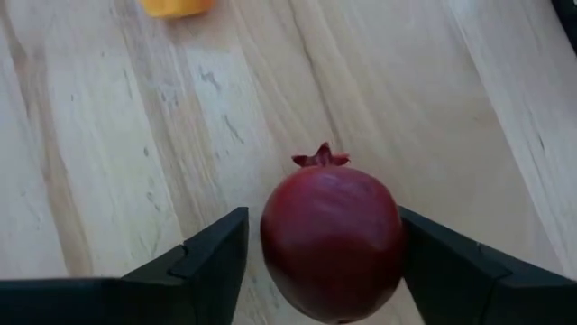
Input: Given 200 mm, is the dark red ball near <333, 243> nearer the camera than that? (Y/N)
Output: Y.
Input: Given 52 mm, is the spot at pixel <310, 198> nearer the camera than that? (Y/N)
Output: N.
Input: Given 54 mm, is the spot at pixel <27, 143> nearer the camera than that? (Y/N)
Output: N.
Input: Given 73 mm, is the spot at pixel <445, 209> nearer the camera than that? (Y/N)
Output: N.
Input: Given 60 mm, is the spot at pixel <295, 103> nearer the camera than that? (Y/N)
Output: N.
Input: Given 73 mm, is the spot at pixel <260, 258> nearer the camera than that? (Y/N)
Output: N.
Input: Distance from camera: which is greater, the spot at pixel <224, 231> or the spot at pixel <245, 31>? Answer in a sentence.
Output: My answer is the spot at pixel <245, 31>.
